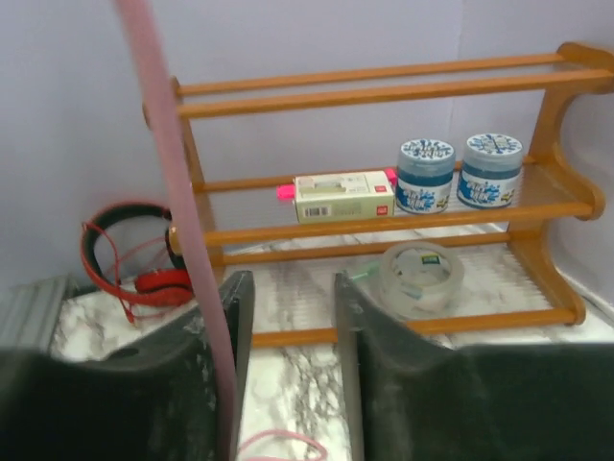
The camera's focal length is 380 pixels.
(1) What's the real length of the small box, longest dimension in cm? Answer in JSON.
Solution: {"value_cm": 11.2}
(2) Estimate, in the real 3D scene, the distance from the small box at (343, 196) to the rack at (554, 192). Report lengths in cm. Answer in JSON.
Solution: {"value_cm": 27.3}
